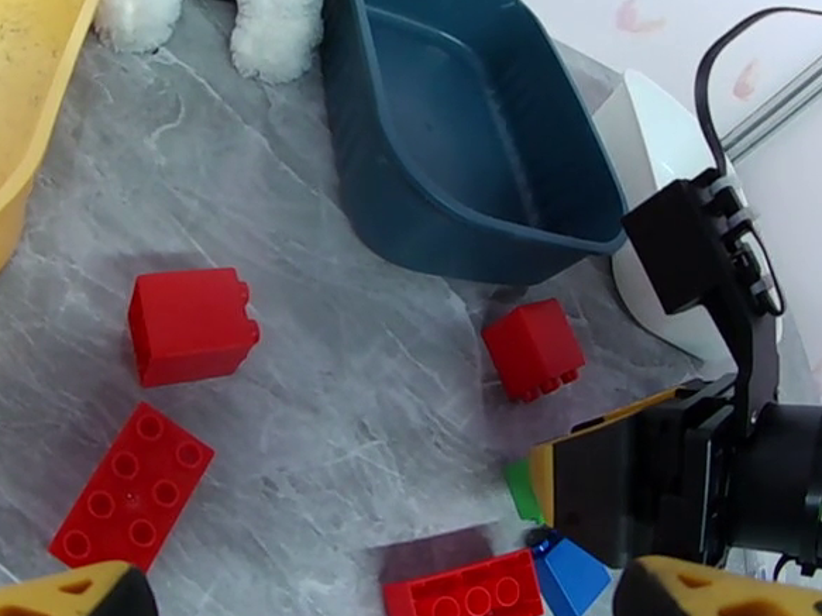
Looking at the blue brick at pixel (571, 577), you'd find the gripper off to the left in this shot.
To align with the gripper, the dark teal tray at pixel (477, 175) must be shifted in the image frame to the left.
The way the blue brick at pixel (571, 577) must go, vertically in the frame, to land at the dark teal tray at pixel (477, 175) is up.
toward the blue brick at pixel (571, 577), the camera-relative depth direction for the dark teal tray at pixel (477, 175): closer
